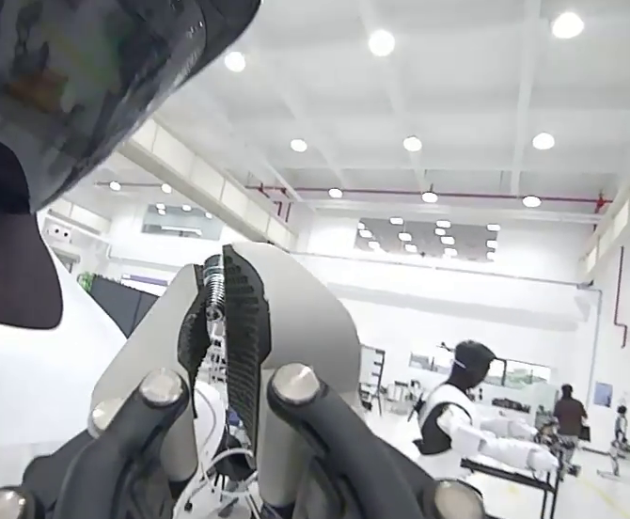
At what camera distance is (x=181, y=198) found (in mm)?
7200

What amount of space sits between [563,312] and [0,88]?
8.067 m

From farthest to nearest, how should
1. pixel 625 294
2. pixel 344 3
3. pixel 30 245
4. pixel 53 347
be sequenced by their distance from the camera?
pixel 625 294
pixel 344 3
pixel 30 245
pixel 53 347

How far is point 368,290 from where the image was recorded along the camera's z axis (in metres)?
7.930

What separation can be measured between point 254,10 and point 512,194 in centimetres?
765.0

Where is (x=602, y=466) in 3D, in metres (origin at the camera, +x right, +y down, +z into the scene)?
(3.896, 2.827, 6.393)

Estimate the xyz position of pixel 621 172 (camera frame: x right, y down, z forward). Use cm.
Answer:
(392.7, -112.2, 624.7)

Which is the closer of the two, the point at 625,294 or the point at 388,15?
the point at 388,15

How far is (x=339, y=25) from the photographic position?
4734mm

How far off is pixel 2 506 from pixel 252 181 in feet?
26.789

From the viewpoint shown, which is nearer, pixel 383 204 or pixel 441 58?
pixel 441 58

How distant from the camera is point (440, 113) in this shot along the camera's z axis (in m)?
5.802

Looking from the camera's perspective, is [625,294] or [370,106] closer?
[370,106]

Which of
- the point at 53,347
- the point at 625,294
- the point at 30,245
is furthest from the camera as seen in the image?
the point at 625,294

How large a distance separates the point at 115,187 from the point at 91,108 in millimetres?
7523

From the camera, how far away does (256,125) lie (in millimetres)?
6725

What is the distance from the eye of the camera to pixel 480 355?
2.470 m

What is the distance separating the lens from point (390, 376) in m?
7.269

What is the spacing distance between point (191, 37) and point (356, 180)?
7711 millimetres

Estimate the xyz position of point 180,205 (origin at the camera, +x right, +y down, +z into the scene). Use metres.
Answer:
(-2.260, -0.881, 7.232)

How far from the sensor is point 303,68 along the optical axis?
17.675ft

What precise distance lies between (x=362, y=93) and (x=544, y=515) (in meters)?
4.659

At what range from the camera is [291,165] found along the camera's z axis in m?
7.741
